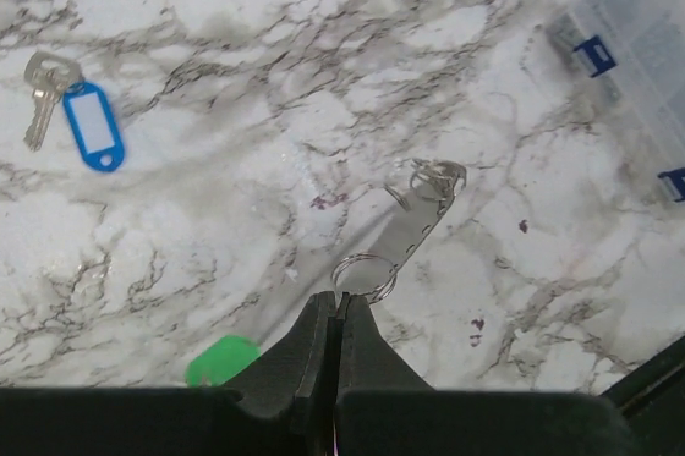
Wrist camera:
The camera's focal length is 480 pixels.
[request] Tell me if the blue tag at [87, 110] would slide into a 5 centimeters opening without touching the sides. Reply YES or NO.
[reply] YES
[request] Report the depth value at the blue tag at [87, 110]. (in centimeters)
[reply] about 25.4 centimeters
